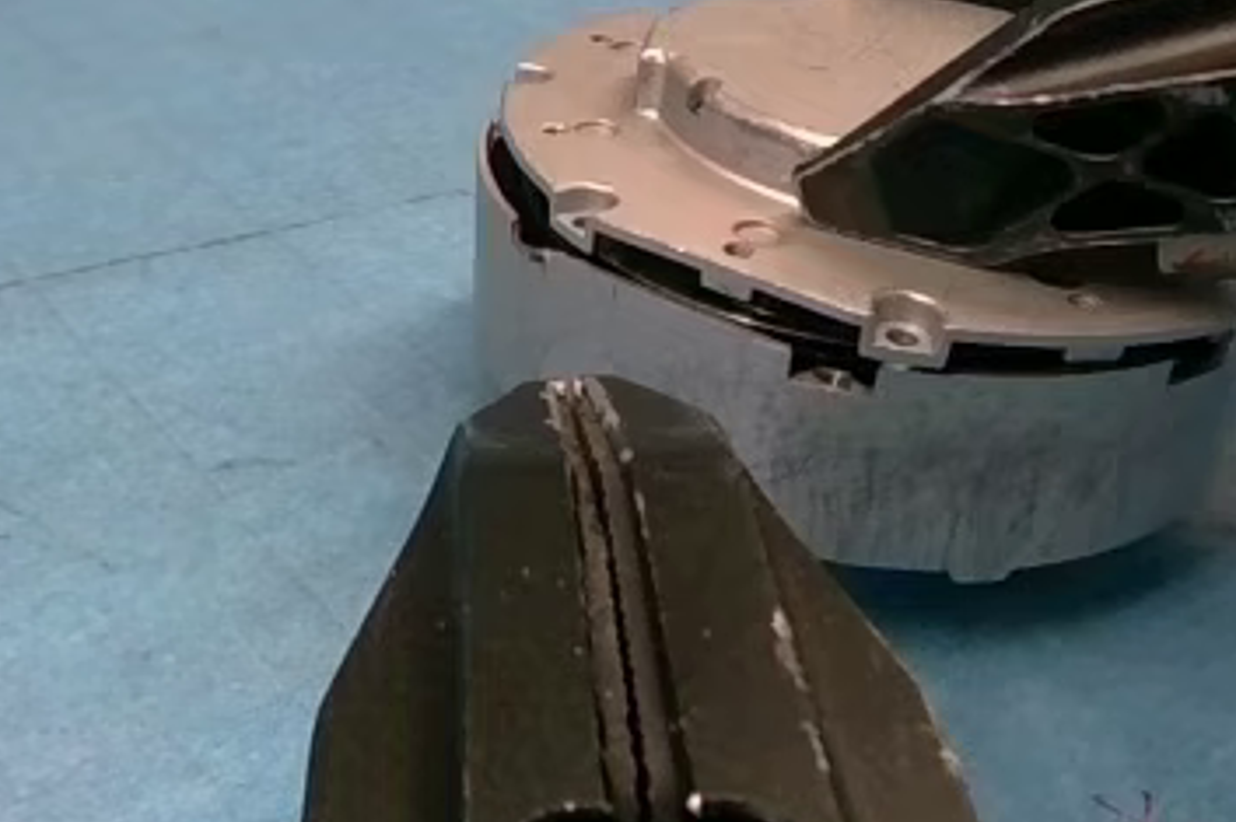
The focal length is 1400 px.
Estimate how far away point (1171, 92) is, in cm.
11.0
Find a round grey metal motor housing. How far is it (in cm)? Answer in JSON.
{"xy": [940, 414], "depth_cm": 12.3}
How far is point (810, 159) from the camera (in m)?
0.135
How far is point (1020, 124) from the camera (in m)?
0.119
